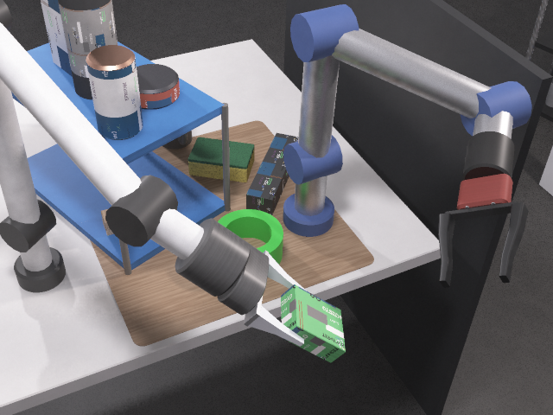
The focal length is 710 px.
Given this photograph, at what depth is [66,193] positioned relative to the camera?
4.093 ft

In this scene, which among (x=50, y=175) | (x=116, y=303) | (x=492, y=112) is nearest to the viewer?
(x=492, y=112)

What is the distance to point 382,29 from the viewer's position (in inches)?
53.51

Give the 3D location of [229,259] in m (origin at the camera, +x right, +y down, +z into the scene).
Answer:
(-0.053, 0.059, 0.795)

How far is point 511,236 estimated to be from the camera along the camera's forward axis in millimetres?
844

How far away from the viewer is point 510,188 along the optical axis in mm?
902

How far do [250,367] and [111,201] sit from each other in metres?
1.024

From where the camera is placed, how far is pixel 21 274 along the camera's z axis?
107.6 centimetres

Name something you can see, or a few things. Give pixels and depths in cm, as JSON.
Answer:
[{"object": "can", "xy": [157, 86], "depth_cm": 107.3}]

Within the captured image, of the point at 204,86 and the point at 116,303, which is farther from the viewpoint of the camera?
the point at 204,86

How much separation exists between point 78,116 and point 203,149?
526mm

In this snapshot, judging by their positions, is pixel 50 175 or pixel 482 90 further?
pixel 50 175

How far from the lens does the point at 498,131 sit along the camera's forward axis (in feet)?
3.119

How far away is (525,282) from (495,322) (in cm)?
18.5

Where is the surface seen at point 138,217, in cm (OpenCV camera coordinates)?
(-14.7, 1.1, 75.5)

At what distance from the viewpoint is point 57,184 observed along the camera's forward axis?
1.264 m

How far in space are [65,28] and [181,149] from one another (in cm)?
39.2

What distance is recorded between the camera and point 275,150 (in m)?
1.320
